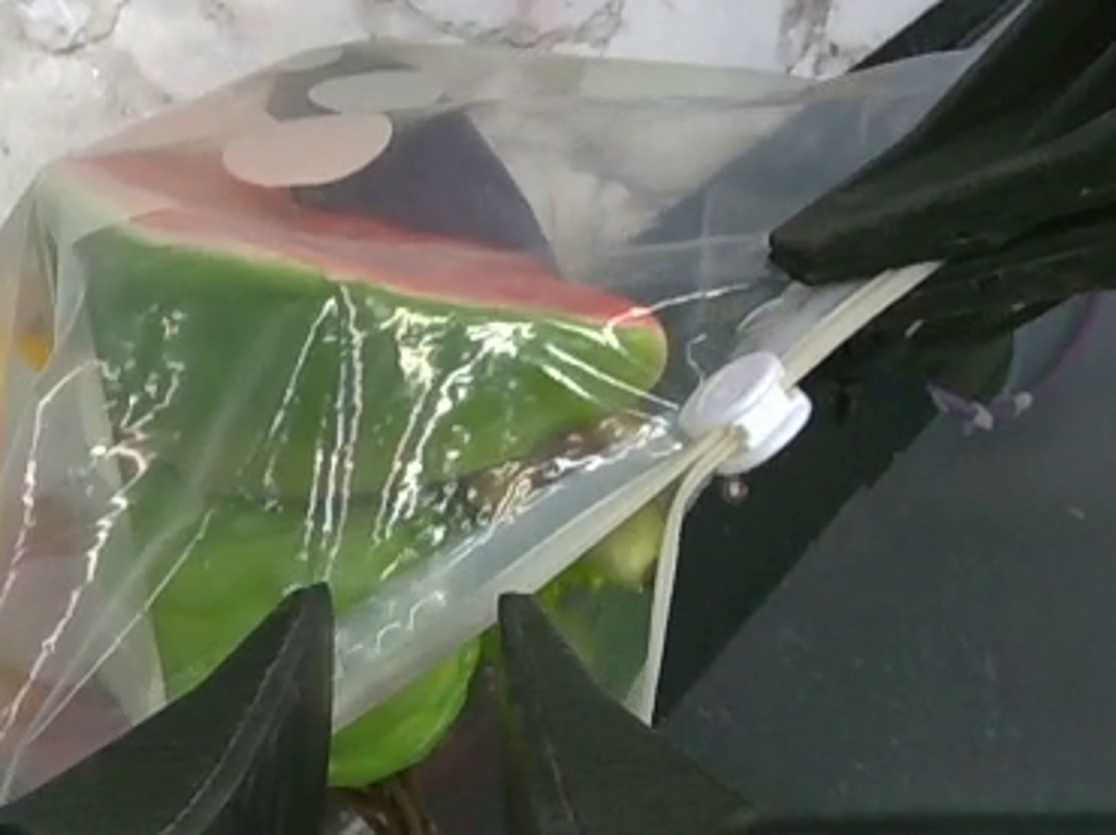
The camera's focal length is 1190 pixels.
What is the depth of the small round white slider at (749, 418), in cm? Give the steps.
Physical span ~ 1.3 cm
Edge pixels: (715, 375), (777, 452)
Span in the image = sqrt((777 - 715)**2 + (452 - 375)**2) = 99 px
Distance = focal length * physical span / span in the image = 1190 * 1.3 / 99 = 15.6 cm
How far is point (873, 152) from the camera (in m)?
0.199
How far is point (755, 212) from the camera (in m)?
0.193
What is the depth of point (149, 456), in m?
0.179
